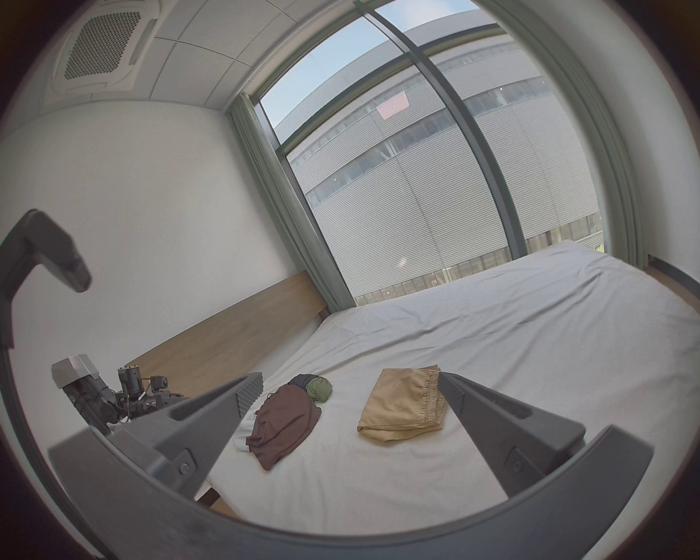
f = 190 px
From this vantage point, how far off is the point at x=182, y=243? Roughly is fine. Reply in plain English.
Estimated at 0.9 m.
From this vantage point, how far off is the point at x=329, y=224? Roughly is fine. Reply in plain English.
Estimated at 1.6 m.
From this vantage point, how far off is the point at x=242, y=171? Roughly is fine. Reply in plain English.
Estimated at 1.5 m.
From this vantage point, how far off is the point at x=330, y=310? Roughly is fine. Reply in plain English.
Estimated at 1.8 m.
From this vantage point, how far off is the point at x=207, y=368? Roughly is fine. Reply in plain English.
Estimated at 0.8 m.
From this vantage point, how far off is the point at x=220, y=156? Roughly is fine. Reply in plain English.
Estimated at 1.3 m.
0.4 m: is the point at x=433, y=306 farther than that from the camera? Answer yes or no.
Yes.
